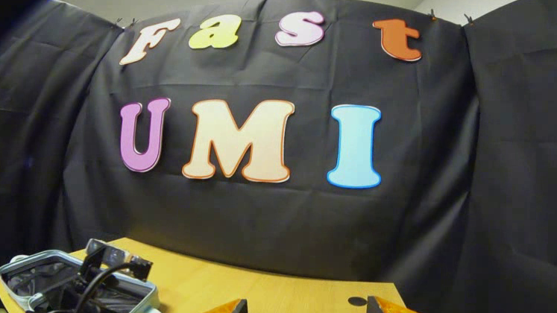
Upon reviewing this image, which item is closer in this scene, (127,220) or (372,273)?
(372,273)

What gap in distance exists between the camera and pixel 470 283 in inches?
20.89

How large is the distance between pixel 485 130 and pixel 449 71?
32.3 cm

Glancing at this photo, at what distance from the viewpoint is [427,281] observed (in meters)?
0.67

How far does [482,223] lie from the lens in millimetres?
585

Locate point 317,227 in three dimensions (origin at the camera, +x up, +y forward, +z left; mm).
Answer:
(-262, 742, -125)

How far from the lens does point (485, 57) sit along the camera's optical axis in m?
0.66

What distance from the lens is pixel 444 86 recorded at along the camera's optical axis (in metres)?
0.76

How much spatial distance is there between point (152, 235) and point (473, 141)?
1.35 m

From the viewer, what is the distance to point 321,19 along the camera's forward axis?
90.2cm

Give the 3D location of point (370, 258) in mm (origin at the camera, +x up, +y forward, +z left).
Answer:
(-389, 707, -311)

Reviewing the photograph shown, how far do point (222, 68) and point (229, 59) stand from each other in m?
0.05

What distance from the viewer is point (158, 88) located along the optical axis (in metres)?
0.91

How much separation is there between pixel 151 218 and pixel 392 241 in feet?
3.00

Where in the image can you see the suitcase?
[48,272]

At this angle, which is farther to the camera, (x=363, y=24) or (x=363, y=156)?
(x=363, y=24)

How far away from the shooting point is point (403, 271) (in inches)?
27.51
